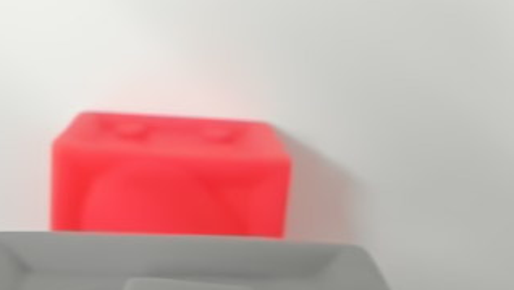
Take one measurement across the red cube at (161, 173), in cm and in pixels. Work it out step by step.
Actual span: about 5.3 cm
Edges: (51, 170), (287, 177)
Apparent span = sqrt((287 - 51)^2 + (177 - 170)^2) = 236 px
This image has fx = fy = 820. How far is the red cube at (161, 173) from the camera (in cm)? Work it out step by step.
Distance = focal length * actual span / apparent span = 820 * 5.3 / 236 = 18.4 cm
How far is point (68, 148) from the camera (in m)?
0.183
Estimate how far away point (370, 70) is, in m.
0.225
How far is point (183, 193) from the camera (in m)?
0.183
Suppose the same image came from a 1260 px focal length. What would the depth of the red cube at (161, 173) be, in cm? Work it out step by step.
Distance = focal length * actual span / apparent span = 1260 * 5.3 / 236 = 28.3 cm
